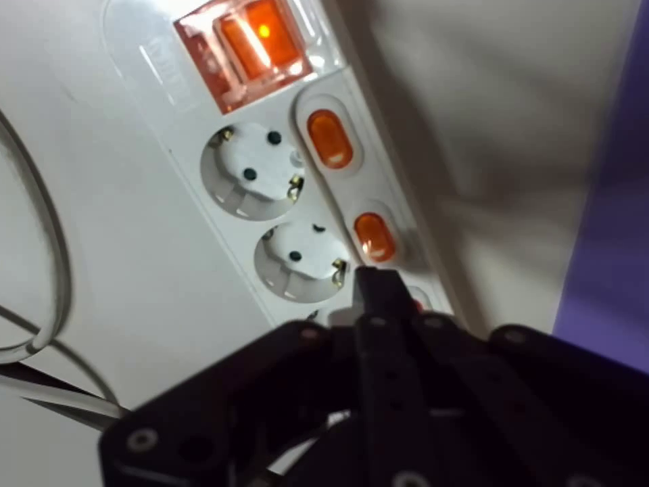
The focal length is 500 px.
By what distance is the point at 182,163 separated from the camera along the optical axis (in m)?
0.183

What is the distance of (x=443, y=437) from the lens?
3.56 inches

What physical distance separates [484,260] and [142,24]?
17.3 cm

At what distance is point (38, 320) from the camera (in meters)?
0.287

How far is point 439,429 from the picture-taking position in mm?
92

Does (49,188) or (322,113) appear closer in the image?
(322,113)

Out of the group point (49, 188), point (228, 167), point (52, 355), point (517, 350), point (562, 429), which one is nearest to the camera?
point (562, 429)

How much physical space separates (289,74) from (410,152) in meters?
0.071

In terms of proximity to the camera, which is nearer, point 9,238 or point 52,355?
point 9,238

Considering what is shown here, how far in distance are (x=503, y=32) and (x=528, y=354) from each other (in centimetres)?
12.5

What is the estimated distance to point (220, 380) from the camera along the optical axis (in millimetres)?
100

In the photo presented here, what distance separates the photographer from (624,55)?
18.6 cm

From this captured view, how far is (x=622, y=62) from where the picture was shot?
0.188m

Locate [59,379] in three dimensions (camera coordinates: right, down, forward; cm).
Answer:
(-17.5, 9.0, 31.6)

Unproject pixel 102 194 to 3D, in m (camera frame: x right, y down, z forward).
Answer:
(-0.110, -0.024, 0.238)

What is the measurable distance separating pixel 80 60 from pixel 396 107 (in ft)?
0.444

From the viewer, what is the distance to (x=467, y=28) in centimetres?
18.7
